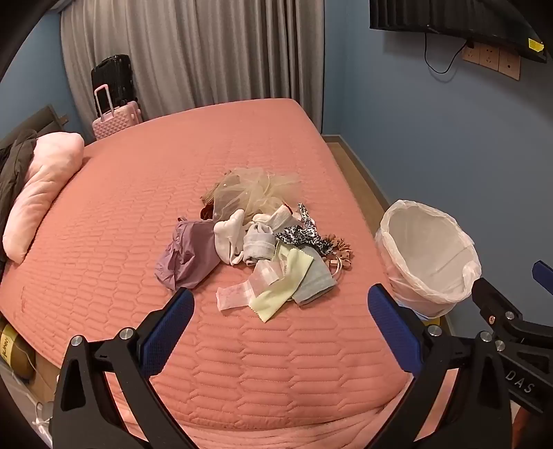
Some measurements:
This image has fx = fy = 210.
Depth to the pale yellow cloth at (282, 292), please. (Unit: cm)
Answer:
The camera is 27.5 cm from the pale yellow cloth at (282, 292).
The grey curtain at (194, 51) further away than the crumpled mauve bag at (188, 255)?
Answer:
yes
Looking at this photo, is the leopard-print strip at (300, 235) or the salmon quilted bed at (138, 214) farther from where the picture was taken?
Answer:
The salmon quilted bed is further away.
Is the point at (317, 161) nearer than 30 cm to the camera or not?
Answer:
no
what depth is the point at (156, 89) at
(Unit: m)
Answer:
Maybe 1.262 m.
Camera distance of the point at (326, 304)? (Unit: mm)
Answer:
It's about 284 mm away.
